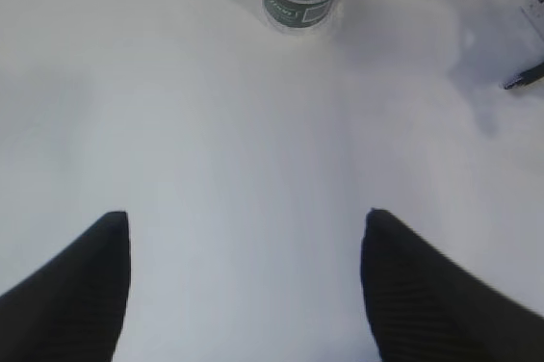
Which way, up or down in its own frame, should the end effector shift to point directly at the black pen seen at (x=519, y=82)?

Down.

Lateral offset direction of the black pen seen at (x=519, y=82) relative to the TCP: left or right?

right

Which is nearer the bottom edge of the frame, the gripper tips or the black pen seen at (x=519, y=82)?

The gripper tips.

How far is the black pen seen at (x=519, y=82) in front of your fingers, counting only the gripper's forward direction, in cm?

About 29.9cm.

